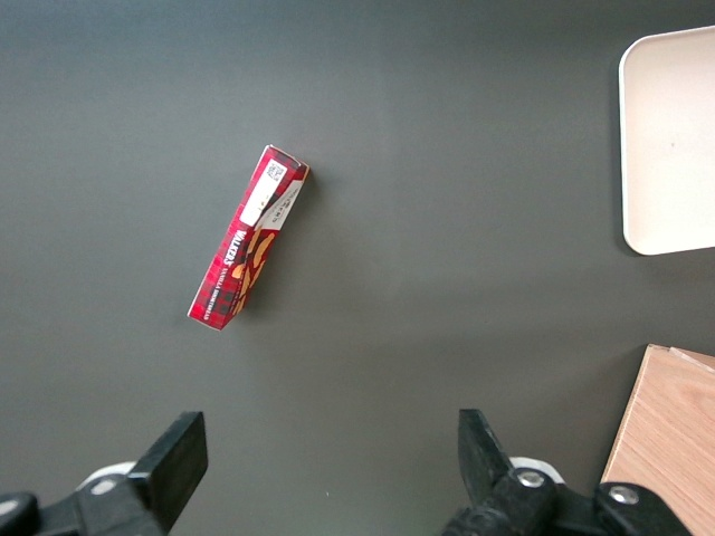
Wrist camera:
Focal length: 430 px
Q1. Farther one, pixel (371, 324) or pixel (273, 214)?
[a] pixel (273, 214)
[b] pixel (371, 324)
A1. b

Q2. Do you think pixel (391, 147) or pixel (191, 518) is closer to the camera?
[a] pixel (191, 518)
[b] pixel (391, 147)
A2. b

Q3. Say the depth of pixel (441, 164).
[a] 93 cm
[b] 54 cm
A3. b

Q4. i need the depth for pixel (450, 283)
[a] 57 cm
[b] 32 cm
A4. a

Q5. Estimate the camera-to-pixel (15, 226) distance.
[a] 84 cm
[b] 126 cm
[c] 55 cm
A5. c

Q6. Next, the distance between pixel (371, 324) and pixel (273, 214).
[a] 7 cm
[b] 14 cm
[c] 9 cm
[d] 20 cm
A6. d

